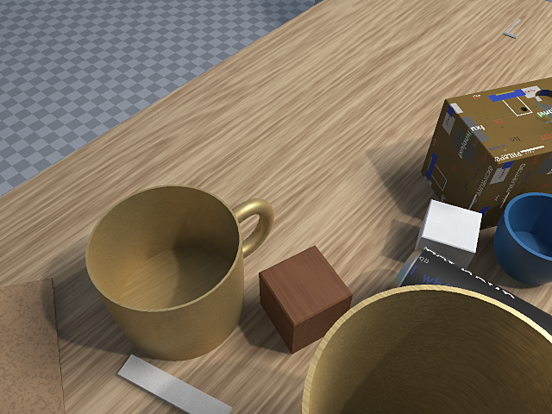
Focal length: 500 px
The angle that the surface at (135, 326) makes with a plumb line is 1 deg.
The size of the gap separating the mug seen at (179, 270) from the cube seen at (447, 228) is 95 mm.
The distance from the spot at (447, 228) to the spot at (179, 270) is 179 mm.
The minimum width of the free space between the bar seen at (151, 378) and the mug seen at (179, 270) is 4 mm.
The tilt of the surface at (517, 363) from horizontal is 88 deg.
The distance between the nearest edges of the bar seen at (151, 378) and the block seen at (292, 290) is 47 mm.
